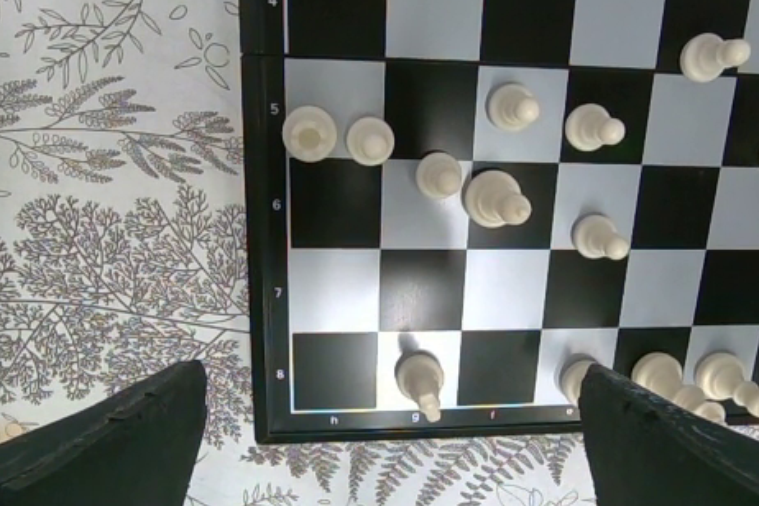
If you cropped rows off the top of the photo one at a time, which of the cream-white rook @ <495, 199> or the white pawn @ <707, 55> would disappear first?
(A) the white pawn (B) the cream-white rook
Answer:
A
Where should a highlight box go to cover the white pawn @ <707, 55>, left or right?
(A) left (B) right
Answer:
B
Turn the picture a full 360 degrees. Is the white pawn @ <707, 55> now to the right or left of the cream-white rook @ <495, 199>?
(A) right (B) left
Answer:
A
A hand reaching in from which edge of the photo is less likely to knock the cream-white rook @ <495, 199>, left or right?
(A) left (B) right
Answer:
A
